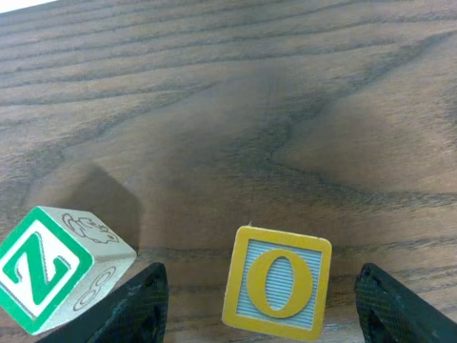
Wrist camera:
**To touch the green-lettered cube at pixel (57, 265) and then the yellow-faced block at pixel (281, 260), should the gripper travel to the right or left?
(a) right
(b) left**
(a)

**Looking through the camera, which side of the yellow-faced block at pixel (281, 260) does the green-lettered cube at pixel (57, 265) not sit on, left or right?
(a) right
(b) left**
(a)

